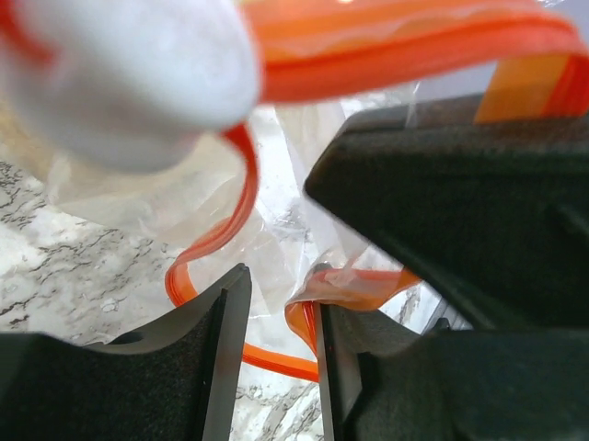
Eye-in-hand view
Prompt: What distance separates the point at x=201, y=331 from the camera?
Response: Depth: 79 millimeters.

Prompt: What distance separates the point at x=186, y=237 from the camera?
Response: Depth: 231 millimeters.

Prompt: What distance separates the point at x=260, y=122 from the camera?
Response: Depth: 302 millimeters.

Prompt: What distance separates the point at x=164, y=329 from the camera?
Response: Depth: 79 millimeters.

